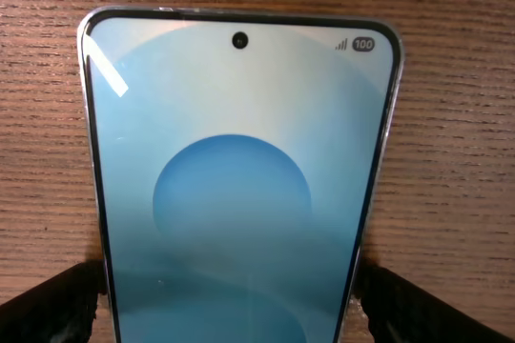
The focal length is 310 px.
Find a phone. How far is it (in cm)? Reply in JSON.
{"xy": [239, 99], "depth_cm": 7.3}
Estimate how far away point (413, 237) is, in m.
0.095
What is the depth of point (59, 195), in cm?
9.0
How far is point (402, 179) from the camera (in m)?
0.088
